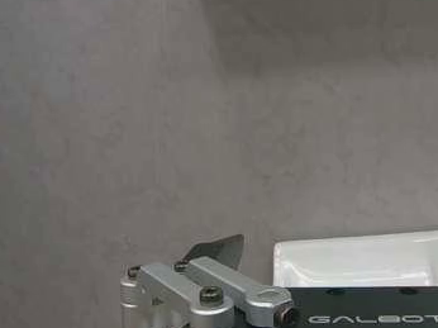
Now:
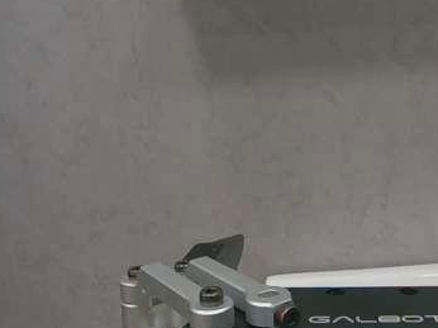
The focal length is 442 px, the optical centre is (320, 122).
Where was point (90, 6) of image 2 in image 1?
[125, 12]
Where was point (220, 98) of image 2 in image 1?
[236, 89]
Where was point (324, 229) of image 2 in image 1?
[324, 203]
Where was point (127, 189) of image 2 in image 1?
[155, 168]
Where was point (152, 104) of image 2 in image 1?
[177, 95]
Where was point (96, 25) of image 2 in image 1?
[130, 28]
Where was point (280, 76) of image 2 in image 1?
[286, 71]
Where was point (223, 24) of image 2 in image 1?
[238, 27]
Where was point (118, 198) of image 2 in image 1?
[147, 176]
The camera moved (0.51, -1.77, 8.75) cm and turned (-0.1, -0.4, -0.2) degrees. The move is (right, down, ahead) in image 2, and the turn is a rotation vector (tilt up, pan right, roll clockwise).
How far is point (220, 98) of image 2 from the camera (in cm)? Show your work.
Same point in image 1: (236, 89)
Lens distortion: small
With the camera's turn undone = (236, 89) rotated by (0.1, 0.4, 0.2) degrees = (239, 88)
Shift in x = 239 - 220 = 19 px
Pixels from centre = 239 - 320 = -81 px
Depth = (focal length · move right - pixels from centre · move ahead) / shift = (442 · 0.51 - (-81) · 8.75) / 19 = (225.42 - (-708.75)) / 19 = 934.17 / 19 = 49.2 cm
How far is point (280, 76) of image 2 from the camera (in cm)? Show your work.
Same point in image 1: (286, 71)
Lens distortion: small
With the camera's turn undone = (286, 71) rotated by (0.1, 0.4, 0.2) degrees = (289, 70)
Shift in x = 289 - 280 = 9 px, too small to triangulate
Estimated depth ≈ 49.3 cm
